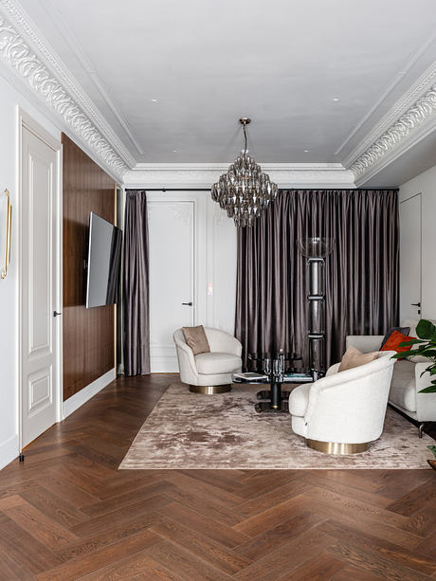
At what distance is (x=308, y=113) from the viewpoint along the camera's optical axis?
4.65m

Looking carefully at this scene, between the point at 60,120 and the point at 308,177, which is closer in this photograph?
the point at 60,120

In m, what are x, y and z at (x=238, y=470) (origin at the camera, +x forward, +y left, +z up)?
(3.09, -0.14, -1.20)

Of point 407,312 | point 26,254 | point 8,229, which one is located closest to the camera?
point 8,229

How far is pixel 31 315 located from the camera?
11.8 feet

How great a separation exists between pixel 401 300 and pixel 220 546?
515 cm

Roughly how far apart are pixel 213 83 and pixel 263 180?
3.68ft

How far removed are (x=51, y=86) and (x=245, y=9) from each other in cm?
172

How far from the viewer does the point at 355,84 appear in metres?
4.01

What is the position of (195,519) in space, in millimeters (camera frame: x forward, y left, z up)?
(2418, 116, -1193)

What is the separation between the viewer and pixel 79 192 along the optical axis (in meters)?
4.74

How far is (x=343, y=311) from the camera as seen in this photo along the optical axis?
6.60 meters

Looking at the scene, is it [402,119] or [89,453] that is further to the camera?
[402,119]

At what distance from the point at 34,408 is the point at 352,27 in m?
3.59

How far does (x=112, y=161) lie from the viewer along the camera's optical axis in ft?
19.4

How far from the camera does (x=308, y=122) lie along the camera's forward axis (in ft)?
16.1

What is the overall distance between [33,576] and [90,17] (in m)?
3.12

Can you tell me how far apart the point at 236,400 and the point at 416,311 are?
266cm

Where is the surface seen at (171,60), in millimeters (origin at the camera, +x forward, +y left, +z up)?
(3535, 357, 1751)

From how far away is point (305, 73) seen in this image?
3775 mm

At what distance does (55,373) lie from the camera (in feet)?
13.5

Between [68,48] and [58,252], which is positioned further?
[58,252]

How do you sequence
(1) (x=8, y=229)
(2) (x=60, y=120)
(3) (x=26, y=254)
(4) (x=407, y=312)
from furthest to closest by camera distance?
1. (4) (x=407, y=312)
2. (2) (x=60, y=120)
3. (3) (x=26, y=254)
4. (1) (x=8, y=229)
